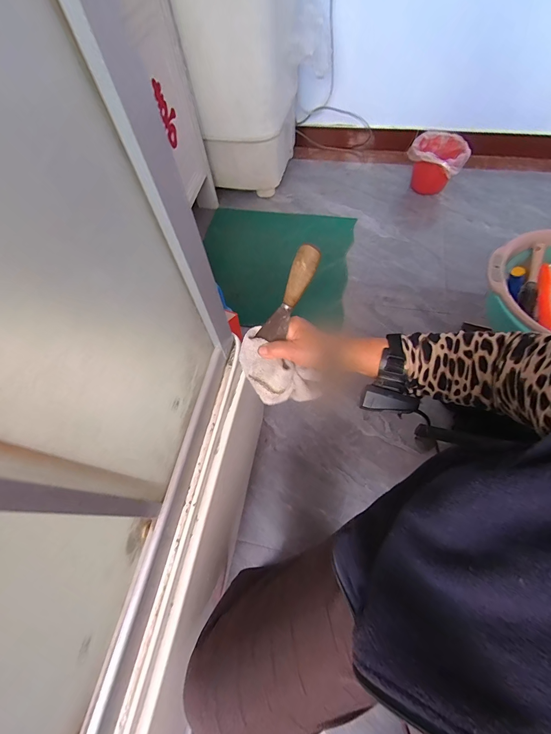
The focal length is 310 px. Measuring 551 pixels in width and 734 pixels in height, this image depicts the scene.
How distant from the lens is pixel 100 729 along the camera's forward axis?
313 millimetres

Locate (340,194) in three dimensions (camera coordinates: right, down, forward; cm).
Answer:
(28.4, -75.6, 137.9)

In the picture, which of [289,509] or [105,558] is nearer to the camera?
[105,558]

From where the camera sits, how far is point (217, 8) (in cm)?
83.8

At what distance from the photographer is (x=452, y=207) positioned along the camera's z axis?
4.277ft

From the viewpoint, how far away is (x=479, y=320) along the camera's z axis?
1030 millimetres

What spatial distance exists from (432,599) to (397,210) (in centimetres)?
141.7

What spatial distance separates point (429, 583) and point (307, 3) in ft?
4.81

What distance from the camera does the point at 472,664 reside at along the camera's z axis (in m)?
0.19

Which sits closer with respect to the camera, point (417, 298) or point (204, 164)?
point (417, 298)

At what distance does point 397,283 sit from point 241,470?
33.23 inches

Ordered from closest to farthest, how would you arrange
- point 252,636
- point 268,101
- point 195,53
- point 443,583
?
point 443,583 < point 252,636 < point 195,53 < point 268,101

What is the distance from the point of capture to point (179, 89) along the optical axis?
998mm

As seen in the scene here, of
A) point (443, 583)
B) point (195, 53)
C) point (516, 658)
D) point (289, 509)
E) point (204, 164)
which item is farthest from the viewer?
point (204, 164)

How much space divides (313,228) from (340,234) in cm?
10.7

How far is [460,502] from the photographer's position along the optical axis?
0.20 m

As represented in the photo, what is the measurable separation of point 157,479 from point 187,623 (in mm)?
479

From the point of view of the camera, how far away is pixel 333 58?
1183 millimetres

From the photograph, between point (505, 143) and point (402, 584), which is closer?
point (402, 584)

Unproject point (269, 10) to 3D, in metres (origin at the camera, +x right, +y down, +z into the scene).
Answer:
(-0.016, -1.015, 0.893)

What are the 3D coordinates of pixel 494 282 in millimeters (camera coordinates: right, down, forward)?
(492, -189, 706)

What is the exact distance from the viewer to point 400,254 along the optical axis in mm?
1189

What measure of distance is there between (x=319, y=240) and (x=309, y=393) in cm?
91.9
